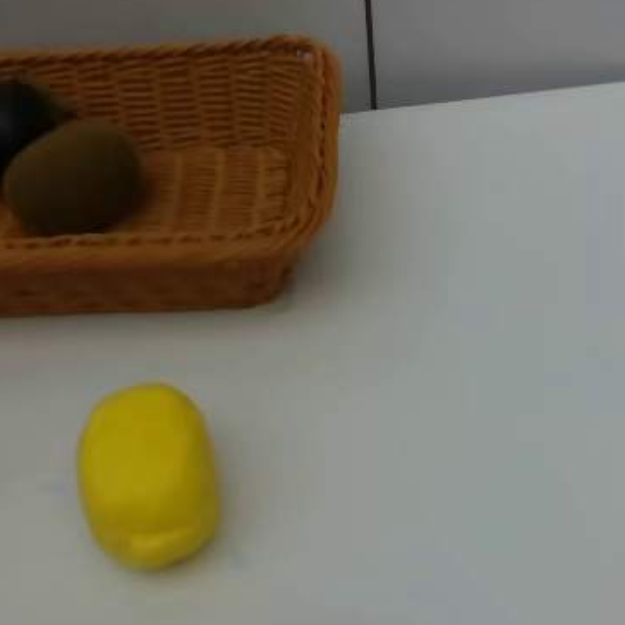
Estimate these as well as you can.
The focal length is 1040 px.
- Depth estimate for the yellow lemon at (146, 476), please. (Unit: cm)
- 41.0 cm
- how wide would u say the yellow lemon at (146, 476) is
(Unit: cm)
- 5.4 cm
